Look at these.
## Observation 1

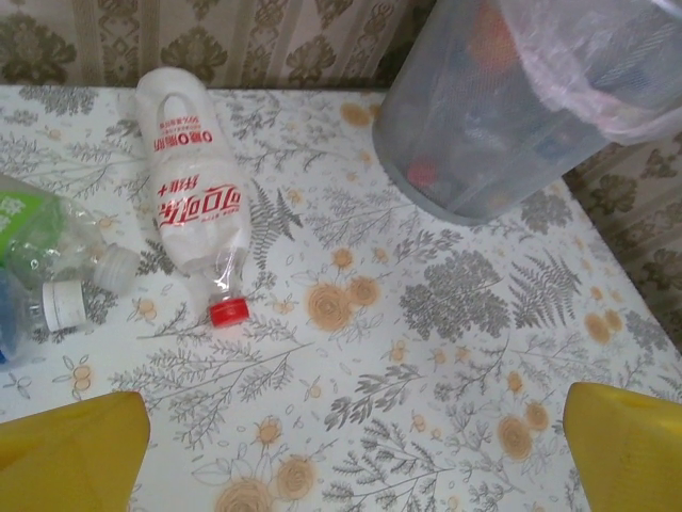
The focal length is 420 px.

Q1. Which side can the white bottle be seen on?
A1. Left.

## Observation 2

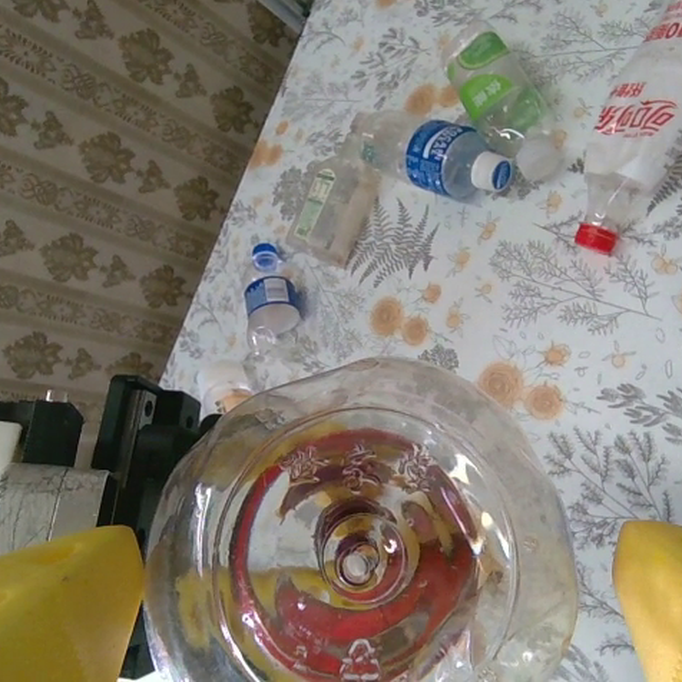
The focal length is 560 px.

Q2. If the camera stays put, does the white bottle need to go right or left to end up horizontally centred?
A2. Left.

